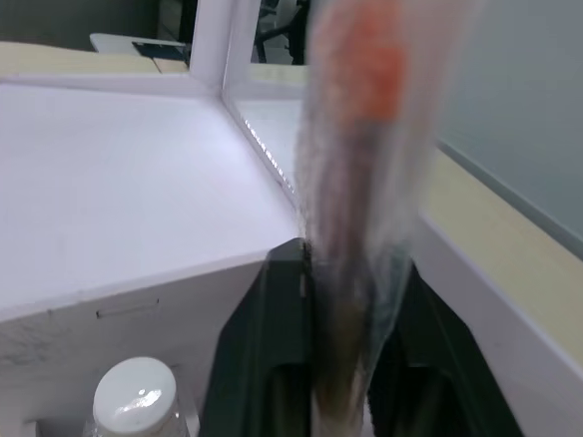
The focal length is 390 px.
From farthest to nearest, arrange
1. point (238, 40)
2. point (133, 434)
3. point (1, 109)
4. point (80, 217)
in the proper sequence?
1. point (238, 40)
2. point (1, 109)
3. point (80, 217)
4. point (133, 434)

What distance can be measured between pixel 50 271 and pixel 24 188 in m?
0.048

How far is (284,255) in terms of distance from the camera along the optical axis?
0.255 ft

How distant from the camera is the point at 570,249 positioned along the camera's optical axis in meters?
0.538

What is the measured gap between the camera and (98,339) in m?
0.129

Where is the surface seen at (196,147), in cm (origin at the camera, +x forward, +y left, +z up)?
(20.7, 5.0, 3.8)

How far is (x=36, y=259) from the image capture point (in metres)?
0.125

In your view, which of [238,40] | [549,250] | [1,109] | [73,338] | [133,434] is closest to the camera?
[133,434]

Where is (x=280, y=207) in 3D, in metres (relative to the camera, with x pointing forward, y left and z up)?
(0.184, 0.005, 0.005)

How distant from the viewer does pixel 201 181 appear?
18.4cm

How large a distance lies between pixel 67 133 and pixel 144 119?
0.041 metres

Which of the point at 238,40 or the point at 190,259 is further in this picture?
the point at 238,40

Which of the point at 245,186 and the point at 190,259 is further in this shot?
the point at 245,186

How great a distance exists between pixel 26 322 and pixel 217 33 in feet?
0.603

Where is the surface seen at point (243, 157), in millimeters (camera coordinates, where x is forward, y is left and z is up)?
(211, 26, 33)

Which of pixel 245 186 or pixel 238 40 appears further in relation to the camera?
pixel 238 40

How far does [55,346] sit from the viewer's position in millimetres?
122

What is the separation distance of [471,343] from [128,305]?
0.340ft

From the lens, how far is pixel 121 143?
19.1cm

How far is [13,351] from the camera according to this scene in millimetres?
116

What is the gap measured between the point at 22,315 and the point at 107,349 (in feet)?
0.105

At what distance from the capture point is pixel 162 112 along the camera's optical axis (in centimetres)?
22.5

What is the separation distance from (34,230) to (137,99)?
0.394ft
